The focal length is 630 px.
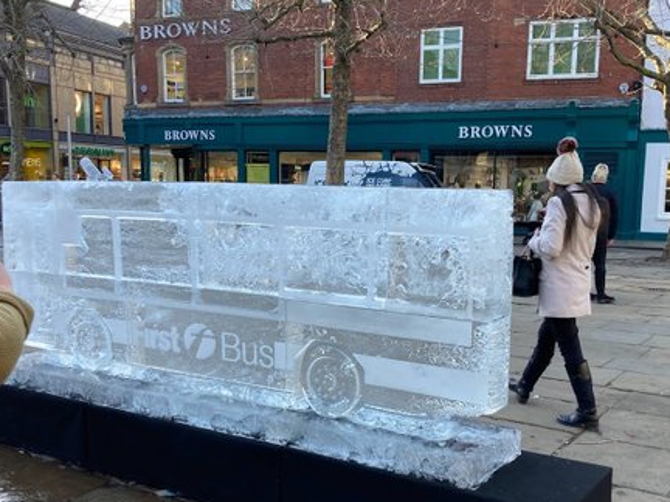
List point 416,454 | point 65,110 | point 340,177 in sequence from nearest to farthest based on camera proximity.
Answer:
1. point 416,454
2. point 340,177
3. point 65,110

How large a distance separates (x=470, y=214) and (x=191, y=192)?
1536 millimetres

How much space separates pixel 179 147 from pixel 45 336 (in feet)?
71.5

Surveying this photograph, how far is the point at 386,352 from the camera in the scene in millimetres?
2738

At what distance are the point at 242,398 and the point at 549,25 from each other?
1839cm

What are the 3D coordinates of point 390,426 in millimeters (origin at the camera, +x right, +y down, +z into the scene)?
(239, 758, 2738)

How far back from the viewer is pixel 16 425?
12.7ft

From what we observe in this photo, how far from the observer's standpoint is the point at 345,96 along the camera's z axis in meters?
14.1

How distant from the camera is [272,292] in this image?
3.06 metres

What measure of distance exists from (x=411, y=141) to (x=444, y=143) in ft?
3.61

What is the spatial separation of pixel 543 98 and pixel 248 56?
10590 mm

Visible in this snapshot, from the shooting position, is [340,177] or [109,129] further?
[109,129]

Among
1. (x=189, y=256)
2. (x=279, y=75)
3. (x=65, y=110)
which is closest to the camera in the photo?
(x=189, y=256)

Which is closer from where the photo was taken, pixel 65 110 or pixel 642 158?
pixel 642 158

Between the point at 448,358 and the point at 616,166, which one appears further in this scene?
the point at 616,166

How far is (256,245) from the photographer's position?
3.11 m

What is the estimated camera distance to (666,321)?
290 inches

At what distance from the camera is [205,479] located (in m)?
3.18

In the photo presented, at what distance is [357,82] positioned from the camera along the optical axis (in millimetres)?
21352

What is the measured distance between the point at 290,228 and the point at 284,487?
3.88 feet

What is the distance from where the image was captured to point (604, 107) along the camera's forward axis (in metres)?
18.0

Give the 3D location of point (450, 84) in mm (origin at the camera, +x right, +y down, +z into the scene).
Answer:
(3712, -5356, 19976)

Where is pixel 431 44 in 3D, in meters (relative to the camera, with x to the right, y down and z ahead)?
(3.14, -6.71, 20.15)
